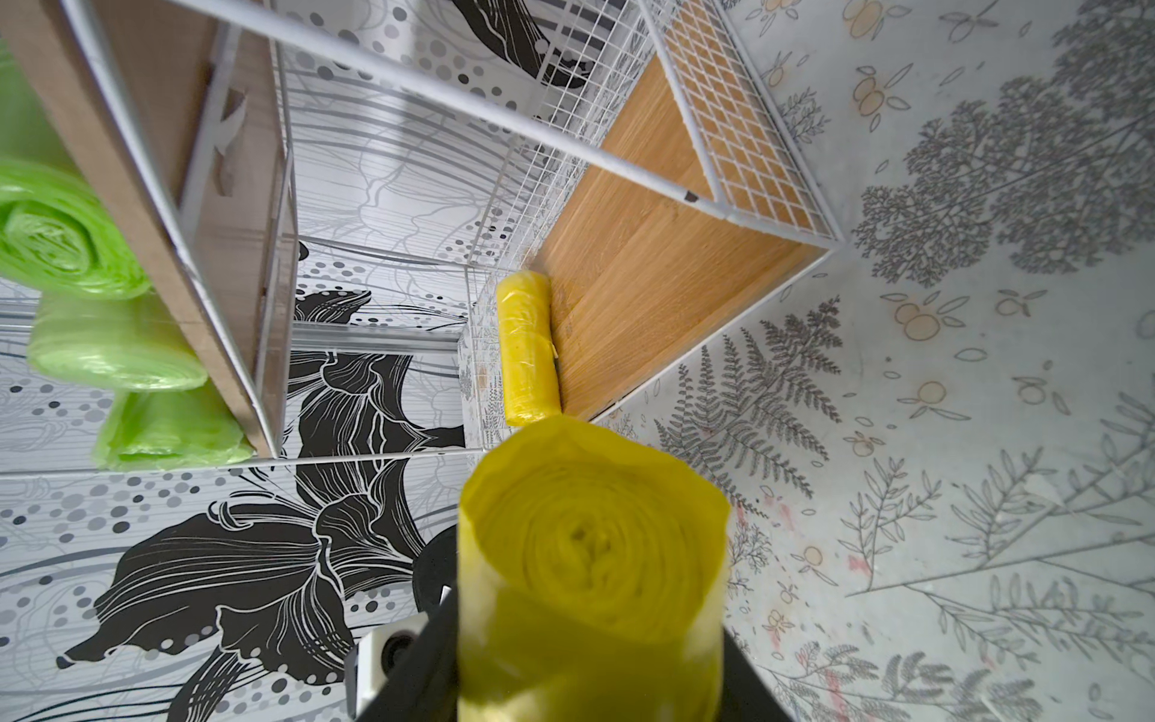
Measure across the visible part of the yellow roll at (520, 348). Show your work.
Real span ≈ 5.0 cm
Opposite edges: (500, 350), (552, 345)
Span in pixels = √((552 - 500)² + (350 - 345)²) = 52 px
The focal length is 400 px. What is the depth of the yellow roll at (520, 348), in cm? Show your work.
Distance = focal length · real span / span in pixels = 400 · 5.0 / 52 = 38.5 cm
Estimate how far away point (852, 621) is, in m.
0.18
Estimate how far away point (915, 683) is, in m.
0.16
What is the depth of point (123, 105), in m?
0.09
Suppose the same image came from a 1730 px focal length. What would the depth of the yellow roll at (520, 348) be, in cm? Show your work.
Distance = focal length · real span / span in pixels = 1730 · 5.0 / 52 = 166.3 cm
